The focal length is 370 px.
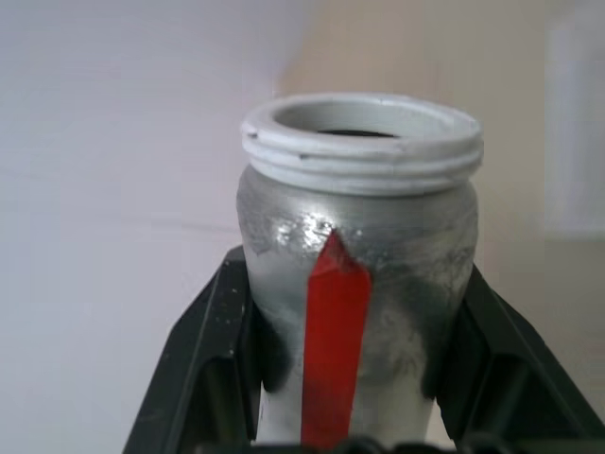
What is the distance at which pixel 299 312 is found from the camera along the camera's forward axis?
61 mm

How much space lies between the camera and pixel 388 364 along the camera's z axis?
0.203 feet

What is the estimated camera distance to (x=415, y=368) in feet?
0.212

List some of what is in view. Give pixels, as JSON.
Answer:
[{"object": "jar", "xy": [357, 283]}]

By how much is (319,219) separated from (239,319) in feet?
0.073

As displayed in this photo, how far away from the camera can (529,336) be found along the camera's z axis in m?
0.063

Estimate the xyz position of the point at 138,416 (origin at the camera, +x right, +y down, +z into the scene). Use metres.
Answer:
(-0.025, 0.028, 0.055)

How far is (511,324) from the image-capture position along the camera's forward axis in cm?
6.4

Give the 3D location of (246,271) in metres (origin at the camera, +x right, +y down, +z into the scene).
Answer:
(-0.011, 0.008, 0.073)

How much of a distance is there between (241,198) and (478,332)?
46 mm

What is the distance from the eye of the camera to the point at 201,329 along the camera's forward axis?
2.43 inches

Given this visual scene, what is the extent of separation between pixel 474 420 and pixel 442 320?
0.066 ft

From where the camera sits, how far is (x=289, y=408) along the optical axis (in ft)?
0.229

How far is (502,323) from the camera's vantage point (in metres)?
0.064

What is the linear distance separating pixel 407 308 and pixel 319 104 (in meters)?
0.040
